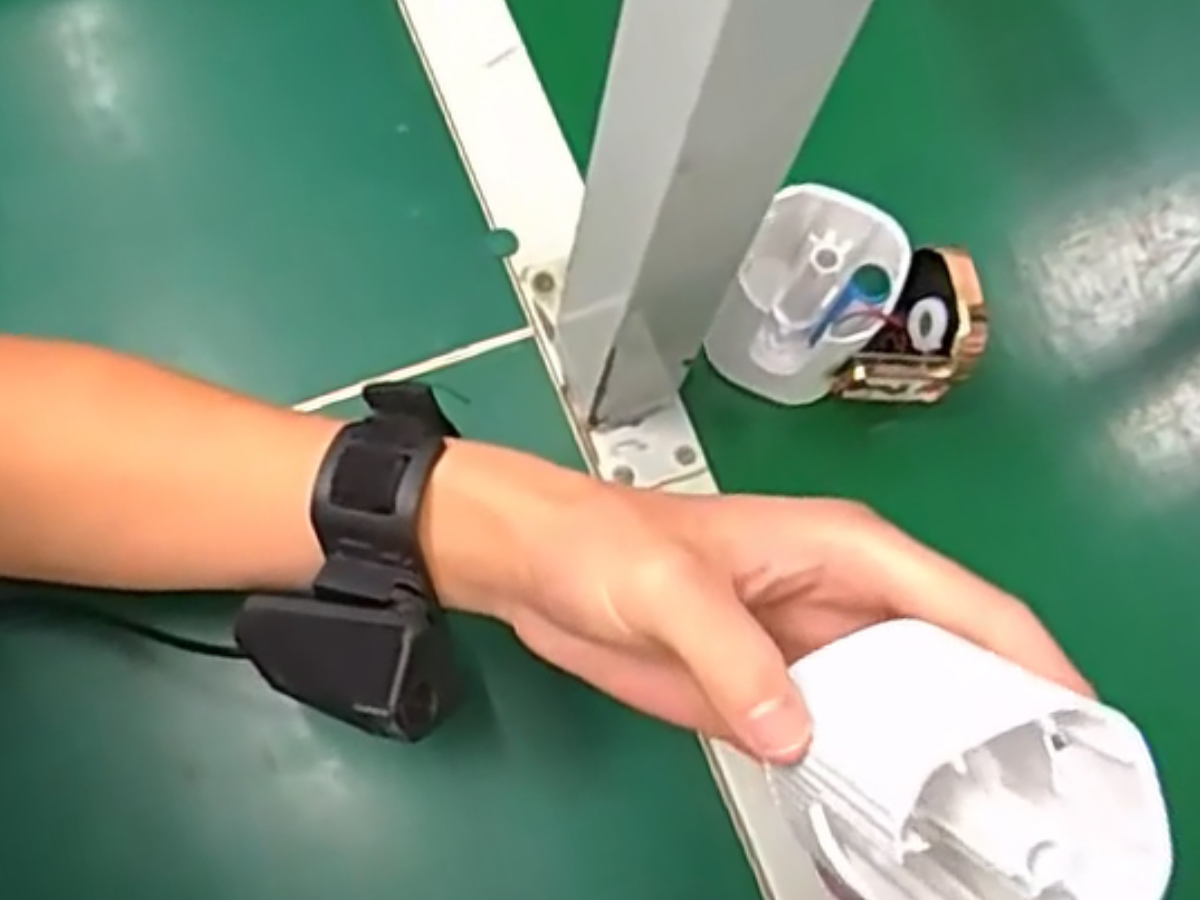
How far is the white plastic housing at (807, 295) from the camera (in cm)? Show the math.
Opposite edges: (861, 198), (760, 397)
True size ≈ 8.2 cm
Size in the image = √((861 - 760)² + (397 - 198)²) = 223 px
Focal length ≈ 1270 px
Depth = focal length · true size / size in the image = 1270 · 8.2 / 223 = 46.7 cm
